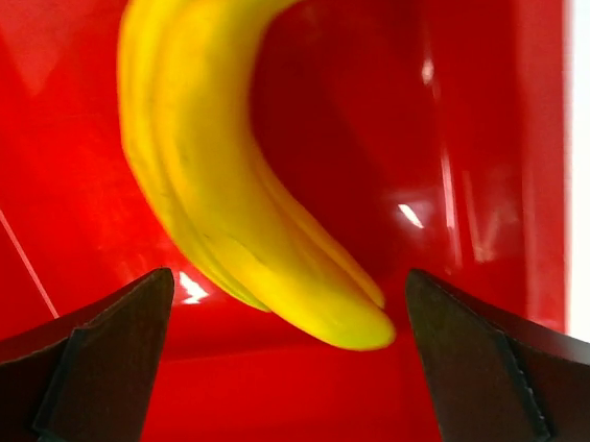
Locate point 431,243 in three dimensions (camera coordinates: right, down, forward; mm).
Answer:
(70, 12, 210)

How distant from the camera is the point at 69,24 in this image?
0.192 m

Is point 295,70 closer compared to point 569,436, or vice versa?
point 569,436

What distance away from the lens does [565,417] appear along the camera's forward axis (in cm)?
6.3

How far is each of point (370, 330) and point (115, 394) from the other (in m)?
0.106

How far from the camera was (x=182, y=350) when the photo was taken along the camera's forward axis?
0.261 metres

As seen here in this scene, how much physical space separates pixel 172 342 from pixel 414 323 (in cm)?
17.4

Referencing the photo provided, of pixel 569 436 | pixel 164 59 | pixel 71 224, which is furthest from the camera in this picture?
pixel 71 224

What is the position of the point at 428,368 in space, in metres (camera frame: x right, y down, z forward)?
(0.041, 0.045, 0.124)

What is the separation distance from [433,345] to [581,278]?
0.140m

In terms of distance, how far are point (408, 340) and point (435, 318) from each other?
4.48 inches

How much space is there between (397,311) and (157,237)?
142 mm

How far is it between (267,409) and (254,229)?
0.112 metres

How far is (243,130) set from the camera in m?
0.152

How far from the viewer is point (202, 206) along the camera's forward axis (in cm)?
14.4

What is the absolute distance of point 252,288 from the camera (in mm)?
158

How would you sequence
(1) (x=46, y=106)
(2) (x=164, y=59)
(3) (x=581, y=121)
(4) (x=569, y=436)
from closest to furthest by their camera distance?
(4) (x=569, y=436), (2) (x=164, y=59), (3) (x=581, y=121), (1) (x=46, y=106)

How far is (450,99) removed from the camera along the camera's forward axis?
0.176 metres

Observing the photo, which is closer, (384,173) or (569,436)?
(569,436)

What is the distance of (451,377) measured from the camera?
0.349ft

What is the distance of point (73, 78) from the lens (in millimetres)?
203

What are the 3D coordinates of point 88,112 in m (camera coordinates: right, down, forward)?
(-0.106, -0.056, 0.209)

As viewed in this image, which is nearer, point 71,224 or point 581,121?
point 581,121
